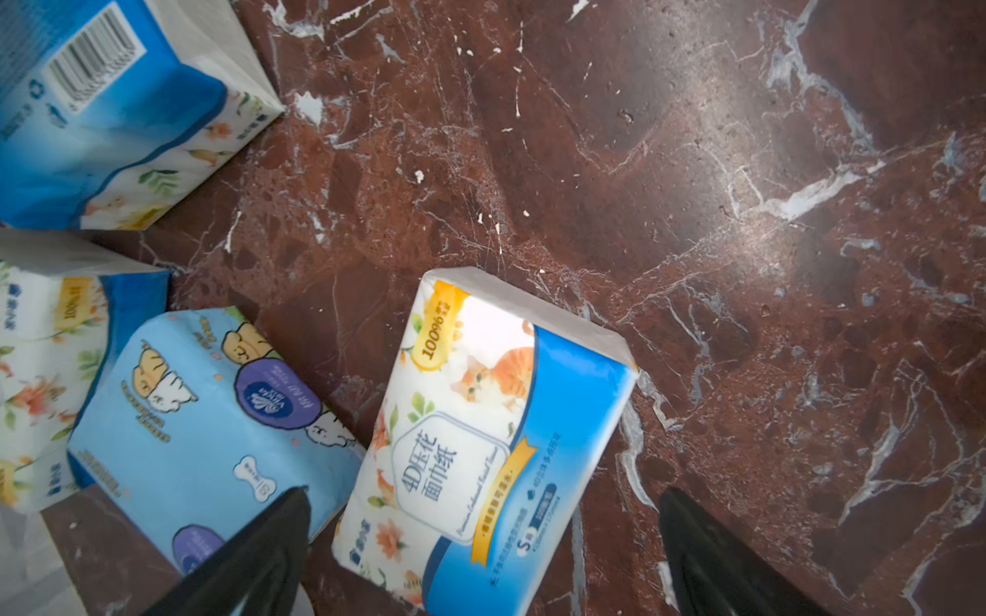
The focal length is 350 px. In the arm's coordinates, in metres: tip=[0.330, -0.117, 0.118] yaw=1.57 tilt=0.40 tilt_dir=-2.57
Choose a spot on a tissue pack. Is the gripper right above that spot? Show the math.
Tissue pack: at (511, 386)
Spot straight below the gripper: (511, 438)
Offset right in the picture ≈ 0.000 m
Offset up in the picture ≈ 0.018 m
Picture right, in the arm's axes = (cos(yaw), sin(yaw)) = (cos(1.57), sin(1.57)) = (0.001, 1.000)
Picture up, in the arm's axes = (-sin(yaw), cos(yaw)) = (-1.000, 0.001)
Move = offset right · picture right + offset up · picture up = 0.000 · (0.001, 1.000) + 0.018 · (-1.000, 0.001) = (-0.018, 0.000) m
New position = tip + move = (0.330, -0.117) + (-0.018, 0.000) = (0.312, -0.117) m
Length of the move = √((-0.018)² + 0.000²) = 0.018 m
Lined up (within 0.02 m)? 0.018 < 0.02, so yes
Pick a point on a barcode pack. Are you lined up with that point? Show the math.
Barcode pack: at (138, 95)
Spot straight below the gripper: (511, 438)
Offset right in the picture ≈ -0.165 m
Offset up in the picture ≈ 0.128 m
Picture right, in the arm's axes = (cos(yaw), sin(yaw)) = (cos(1.57), sin(1.57)) = (0.001, 1.000)
Picture up, in the arm's axes = (-sin(yaw), cos(yaw)) = (-1.000, 0.001)
Move = offset right · picture right + offset up · picture up = -0.165 · (0.001, 1.000) + 0.128 · (-1.000, 0.001) = (-0.128, -0.165) m
New position = tip + move = (0.330, -0.117) + (-0.128, -0.165) = (0.202, -0.282) m
Length of the move = √((-0.128)² + (-0.165)²) = 0.209 m
Lined up (within 0.02 m)? 0.209 ≥ 0.02, so no
